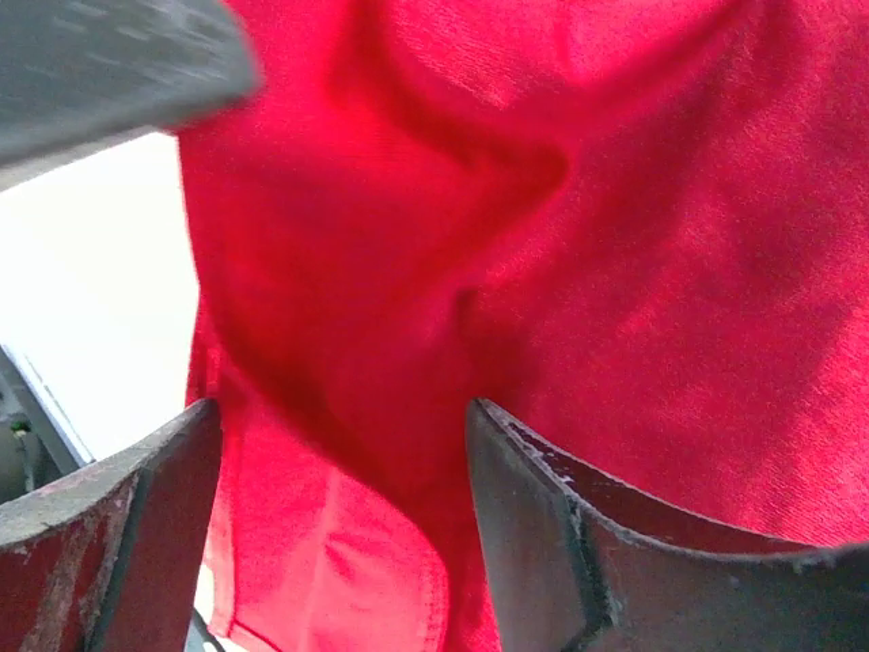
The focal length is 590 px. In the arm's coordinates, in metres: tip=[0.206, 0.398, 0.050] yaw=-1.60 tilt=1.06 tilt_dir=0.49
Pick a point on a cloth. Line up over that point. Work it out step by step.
Cloth: at (568, 209)
Spot straight below the gripper: (382, 404)
Offset right in the picture ≈ 0.051 m
Offset up in the picture ≈ 0.047 m
Picture right, in the arm's axes = (cos(yaw), sin(yaw)) = (cos(-1.60), sin(-1.60)) = (-0.029, -1.000)
Picture up, in the arm's axes = (-sin(yaw), cos(yaw)) = (1.000, -0.029)
Move = offset right * picture right + offset up * picture up = 0.051 * (-0.029, -1.000) + 0.047 * (1.000, -0.029) = (0.046, -0.052) m
Goal = tip + move = (0.206, 0.398) + (0.046, -0.052) = (0.252, 0.346) m
Length of the move = sqrt(0.046^2 + (-0.052)^2) = 0.069 m
Lined up before the move (within 0.02 m)? 0.069 >= 0.02, so no
